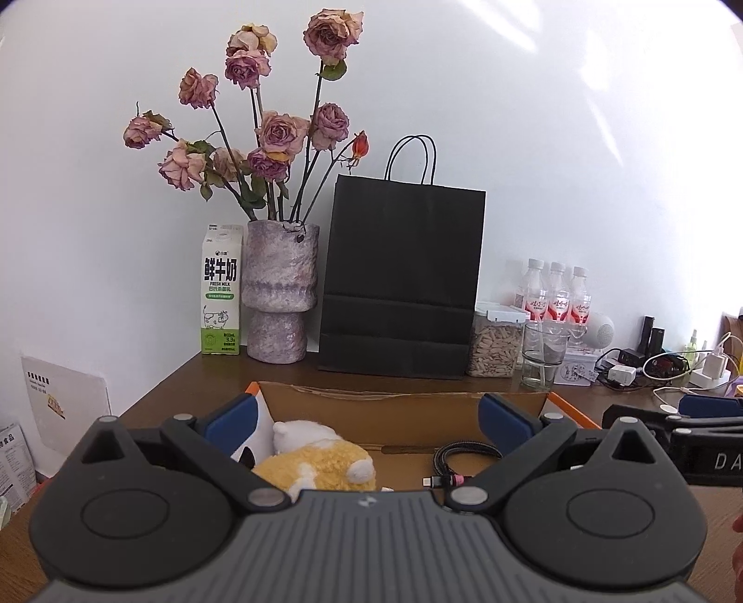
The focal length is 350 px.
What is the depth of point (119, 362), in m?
0.677
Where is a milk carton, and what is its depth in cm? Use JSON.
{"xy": [221, 290], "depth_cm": 56.2}
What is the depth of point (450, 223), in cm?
54.2
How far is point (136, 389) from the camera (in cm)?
69.0
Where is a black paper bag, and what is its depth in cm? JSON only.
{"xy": [402, 283], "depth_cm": 55.8}
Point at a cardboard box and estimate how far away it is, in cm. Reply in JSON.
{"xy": [400, 408], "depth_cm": 34.1}
